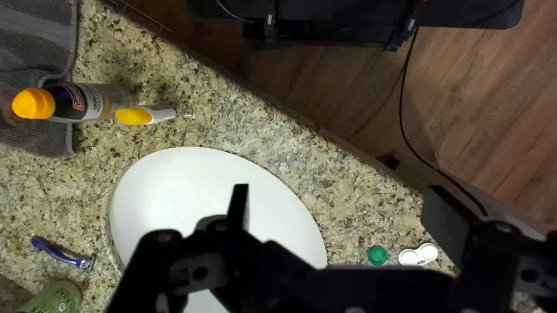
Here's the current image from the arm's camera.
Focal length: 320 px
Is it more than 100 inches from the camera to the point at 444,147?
nope
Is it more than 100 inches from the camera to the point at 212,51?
nope
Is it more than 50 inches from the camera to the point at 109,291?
nope
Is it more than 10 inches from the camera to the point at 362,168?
yep
